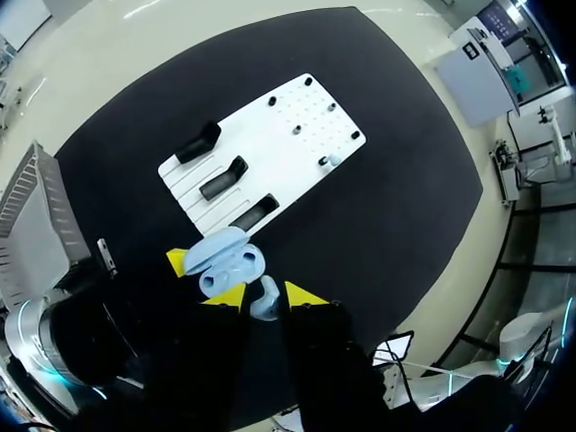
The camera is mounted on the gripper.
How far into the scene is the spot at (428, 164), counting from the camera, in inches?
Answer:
Close to 14.3 inches.
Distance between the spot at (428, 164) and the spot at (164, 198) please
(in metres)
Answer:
About 0.482 metres apart.
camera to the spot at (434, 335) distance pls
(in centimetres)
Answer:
92.5 centimetres, roughly.
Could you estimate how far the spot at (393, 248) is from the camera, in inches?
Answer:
Close to 12.9 inches.
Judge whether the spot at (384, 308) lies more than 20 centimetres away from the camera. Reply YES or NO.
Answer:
YES.
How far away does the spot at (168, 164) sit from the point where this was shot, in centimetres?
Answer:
Around 25.5 centimetres.
